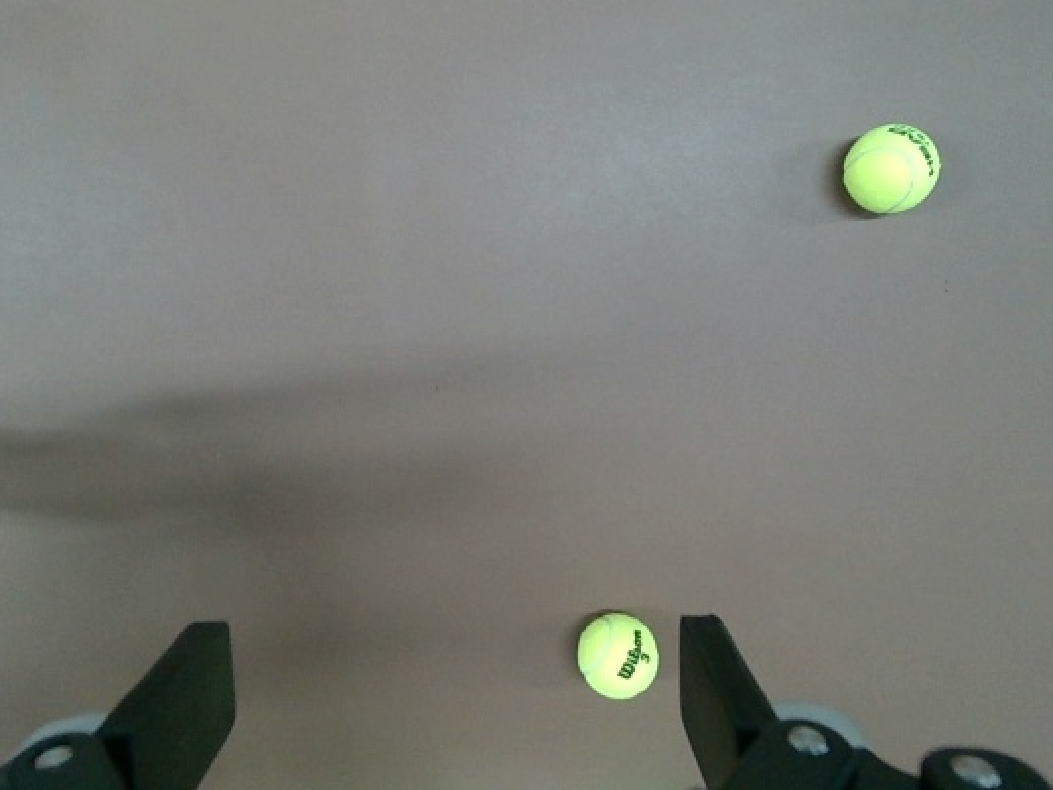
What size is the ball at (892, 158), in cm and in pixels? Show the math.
Physical span: about 6.4 cm
Edge pixels: (892, 125), (892, 211)
Span in pixels = 211 - 125 = 86 px
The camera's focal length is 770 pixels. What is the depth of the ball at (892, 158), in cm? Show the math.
Distance = focal length * physical span / span in pixels = 770 * 6.4 / 86 = 57.3 cm
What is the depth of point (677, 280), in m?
0.64
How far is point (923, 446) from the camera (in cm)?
64.8
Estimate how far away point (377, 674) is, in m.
0.70
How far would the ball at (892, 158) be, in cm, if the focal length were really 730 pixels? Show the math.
Distance = focal length * physical span / span in pixels = 730 * 6.4 / 86 = 54.3 cm
